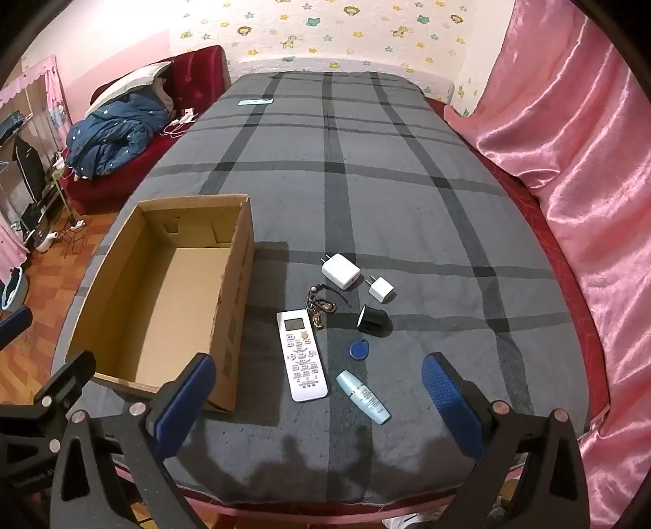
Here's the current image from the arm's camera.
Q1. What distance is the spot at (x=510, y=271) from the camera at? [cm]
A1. The spot at (x=510, y=271) sits about 43.1cm away.

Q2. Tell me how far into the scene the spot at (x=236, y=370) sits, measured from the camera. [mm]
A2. Its depth is about 304mm.

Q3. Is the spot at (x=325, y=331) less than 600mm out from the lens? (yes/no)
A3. yes

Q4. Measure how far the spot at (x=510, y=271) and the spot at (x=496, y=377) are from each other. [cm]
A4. About 24.9cm apart.

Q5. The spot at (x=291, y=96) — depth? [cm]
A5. Roughly 97.9cm.

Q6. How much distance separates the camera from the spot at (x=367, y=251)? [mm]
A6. Close to 449mm.

